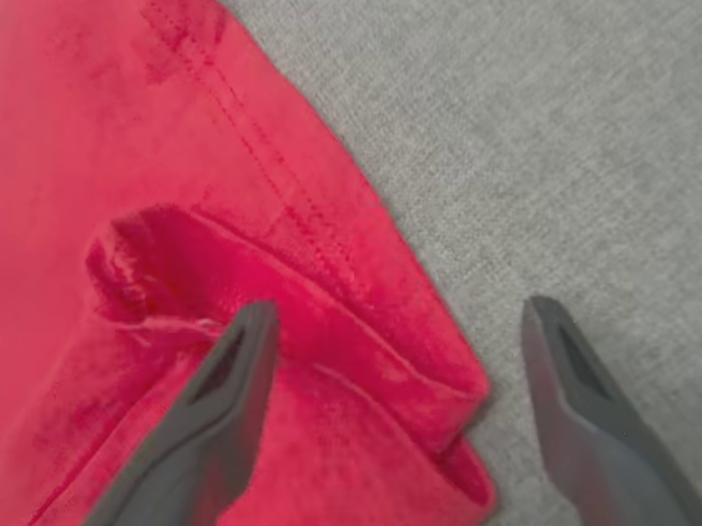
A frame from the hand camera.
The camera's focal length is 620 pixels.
From this vantage point, how far off is the surface at [104, 352]? It's about 0.139 meters away.
Range to the surface at [698, 26]? 0.095 meters.
What distance separates the surface at [304, 303] from the camera? Estimated at 0.122 meters.
What's the range from the camera to the surface at [681, 61]? Approximately 0.096 meters.
Please estimate how far the surface at [304, 303] lies from the surface at [655, 248]. They're about 0.064 meters apart.
Distance of the surface at [655, 248] from the lens? Roughly 0.092 meters from the viewpoint.
Quick sanity check: the surface at [220, 54] more than 0.07 meters out from the camera? Yes or no? yes
What depth would a depth sensor at the camera report for the surface at [240, 274]? Roughly 0.132 meters.
